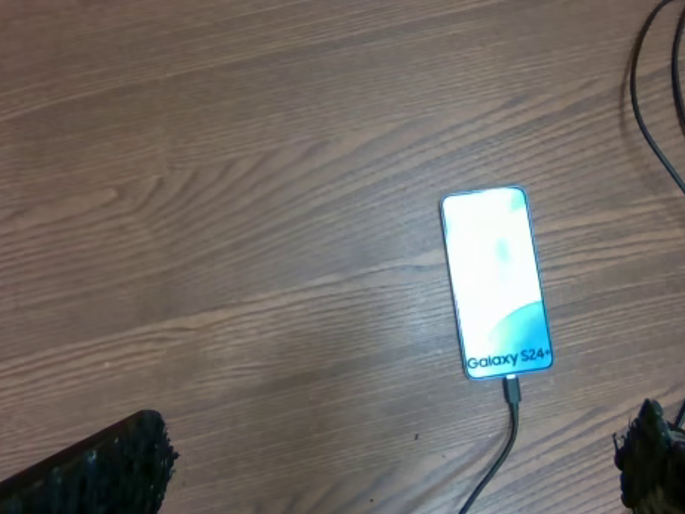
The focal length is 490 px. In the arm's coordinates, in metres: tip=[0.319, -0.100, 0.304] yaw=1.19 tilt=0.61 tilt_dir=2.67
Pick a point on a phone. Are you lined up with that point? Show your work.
Phone: pixel (488, 223)
Going straight down, the gripper lands at: (379, 365)
Error right in the image ~ 0.090 m
Error up in the image ~ 0.120 m
Image right, in the arm's axes = (cos(yaw), sin(yaw)) = (cos(1.19), sin(1.19)) = (0.372, 0.928)
Image up, in the arm's axes = (-sin(yaw), cos(yaw)) = (-0.928, 0.372)
Move = error right * image right + error up * image up = 0.090 * (0.372, 0.928) + 0.120 * (-0.928, 0.372) = (-0.078, 0.128) m
Goal = tip + move = (0.319, -0.100) + (-0.078, 0.128) = (0.241, 0.028) m
Length of the move = sqrt((-0.078)**2 + 0.128**2) = 0.150 m
Lined up (within 0.02 m)? 0.150 >= 0.02, so no
